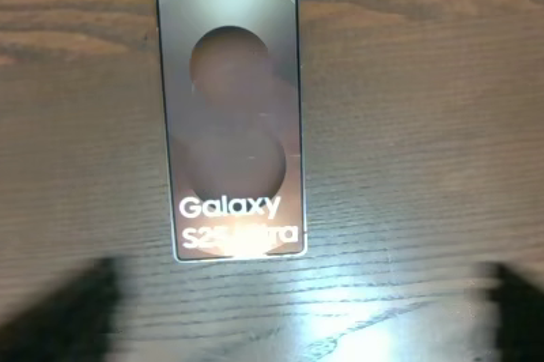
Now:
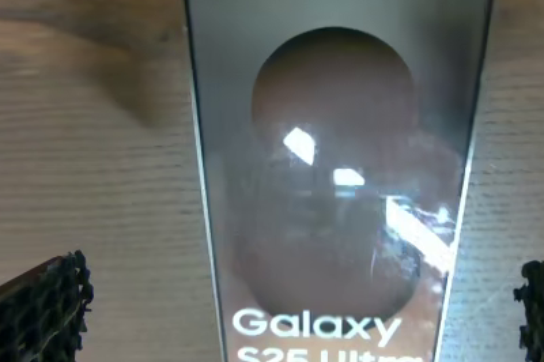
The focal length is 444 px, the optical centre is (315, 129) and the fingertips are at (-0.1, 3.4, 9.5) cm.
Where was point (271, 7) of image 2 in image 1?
[199, 18]
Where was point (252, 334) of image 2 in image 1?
[191, 216]
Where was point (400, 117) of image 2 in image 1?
[263, 70]
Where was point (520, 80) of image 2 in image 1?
[324, 55]
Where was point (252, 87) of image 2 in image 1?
[189, 58]
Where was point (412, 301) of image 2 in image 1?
[284, 183]
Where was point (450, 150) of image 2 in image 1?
[290, 85]
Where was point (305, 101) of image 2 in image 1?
[216, 63]
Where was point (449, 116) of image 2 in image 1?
[287, 68]
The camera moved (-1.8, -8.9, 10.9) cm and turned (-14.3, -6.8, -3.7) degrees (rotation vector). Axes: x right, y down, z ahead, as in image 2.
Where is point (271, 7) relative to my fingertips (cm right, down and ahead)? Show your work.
In image 1: (199, 18)
Lens distortion: small
Without the rotation = (199, 18) rotated by (14.3, 6.8, 3.7) degrees = (257, -112)
Parallax in y = -112 - 7 = -119 px
Pixels from centre = -112 - 129 = -241 px
Depth = (focal length * move down - pixels from centre * move ahead) / parallax = (444 * (-8.9) - (-241) * 10.9) / (-119) = (-3951.6 - (-2626.9)) / (-119) = -1324.7 / (-119) = 11.1 cm
Right of the camera = (x - centre x) * depth / focal length = (271 - 315) * 11.1 / 444 = -1.1 cm
Down from the camera = (y - centre y) * depth / focal length = (7 - 129) * 11.1 / 444 = -3.1 cm
Offset = (right, down, depth) - fingertips = (-1.1, -3.1, 11.1) - (-0.1, 3.4, 9.5) = (-1.0, -6.5, 1.6) cm
Between the fingers? no
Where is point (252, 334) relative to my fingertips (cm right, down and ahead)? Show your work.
In image 1: (191, 216)
Lens distortion: small
Without the rotation = (191, 216) rotated by (14.3, 6.8, 3.7) degrees = (246, 97)
Parallax in y = 97 - 334 = -237 px
Pixels from centre = 97 - 129 = -32 px
Depth = (focal length * move down - pixels from centre * move ahead) / parallax = (444 * (-8.9) - (-32) * 10.9) / (-237) = (-3951.6 - (-348.8)) / (-237) = -3602.8 / (-237) = 15.2 cm
Right of the camera = (x - centre x) * depth / focal length = (252 - 315) * 15.2 / 444 = -2.2 cm
Down from the camera = (y - centre y) * depth / focal length = (334 - 129) * 15.2 / 444 = 7.0 cm
Offset = (right, down, depth) - fingertips = (-2.2, 7.0, 15.2) - (-0.1, 3.4, 9.5) = (-2.1, 3.6, 5.7) cm
Between the fingers? no
